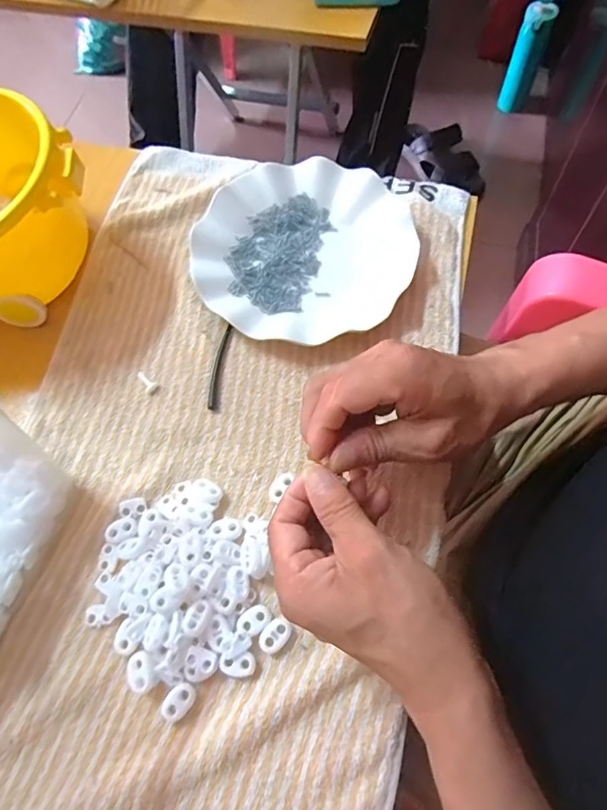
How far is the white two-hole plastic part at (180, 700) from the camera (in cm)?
29.7
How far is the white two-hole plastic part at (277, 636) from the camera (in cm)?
31.0
